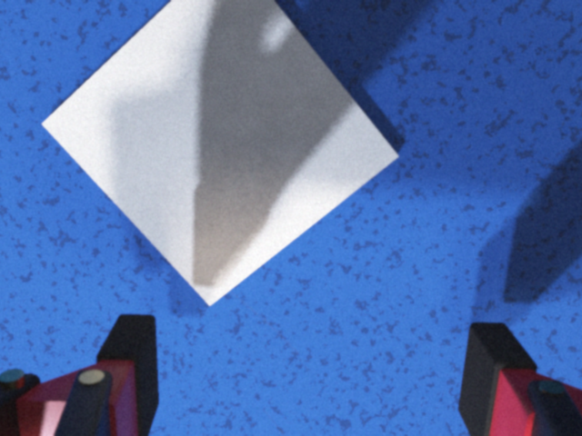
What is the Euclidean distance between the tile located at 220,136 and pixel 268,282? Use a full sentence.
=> Measured in 3D, the distance from the tile located at 220,136 to pixel 268,282 is 4.3 cm.
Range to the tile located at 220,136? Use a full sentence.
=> The depth of the tile located at 220,136 is 15.1 cm.
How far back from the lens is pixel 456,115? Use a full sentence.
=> The scene depth at pixel 456,115 is 15.0 cm.
